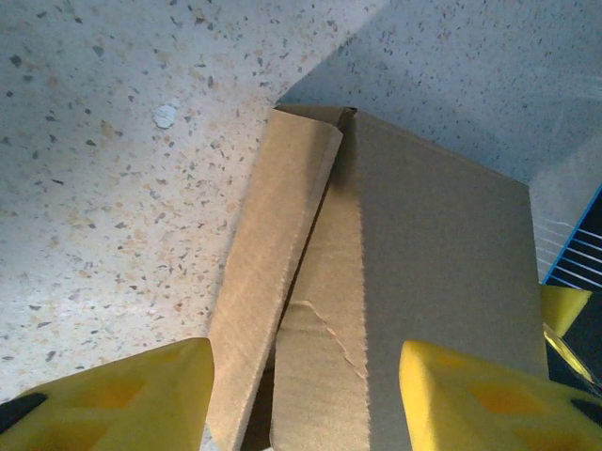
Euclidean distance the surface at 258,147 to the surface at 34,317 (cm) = 9.9
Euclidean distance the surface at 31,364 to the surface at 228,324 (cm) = 7.0
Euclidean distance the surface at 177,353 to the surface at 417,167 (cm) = 11.7
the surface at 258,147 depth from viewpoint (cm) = 14.9
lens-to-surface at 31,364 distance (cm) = 12.6
